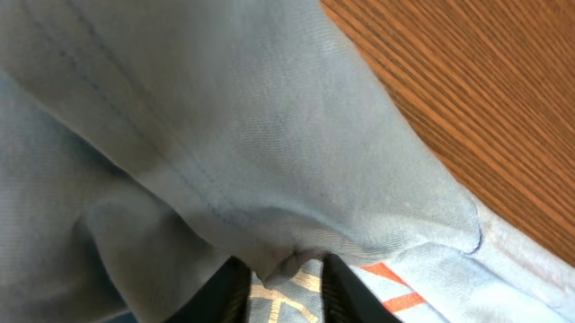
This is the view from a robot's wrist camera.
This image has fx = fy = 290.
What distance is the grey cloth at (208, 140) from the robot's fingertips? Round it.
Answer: Around 2 inches
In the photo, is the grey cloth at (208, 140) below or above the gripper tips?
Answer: Above
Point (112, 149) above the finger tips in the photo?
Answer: Yes
